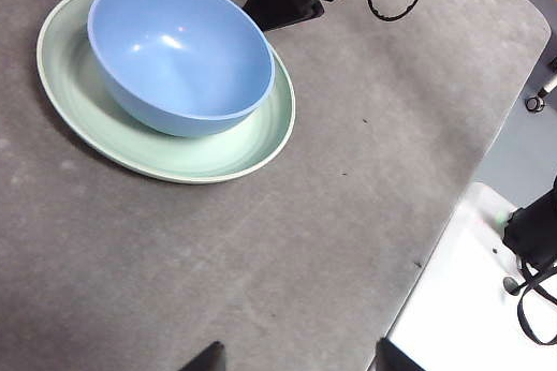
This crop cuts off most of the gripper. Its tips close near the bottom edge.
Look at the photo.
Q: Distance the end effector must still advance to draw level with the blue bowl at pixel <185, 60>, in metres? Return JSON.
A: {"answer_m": 0.344}
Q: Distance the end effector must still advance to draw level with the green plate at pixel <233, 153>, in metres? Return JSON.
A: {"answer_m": 0.296}
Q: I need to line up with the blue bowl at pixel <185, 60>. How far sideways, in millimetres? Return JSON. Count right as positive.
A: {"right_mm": -102}
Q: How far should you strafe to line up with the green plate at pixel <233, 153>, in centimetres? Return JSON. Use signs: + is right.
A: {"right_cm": -5.8}
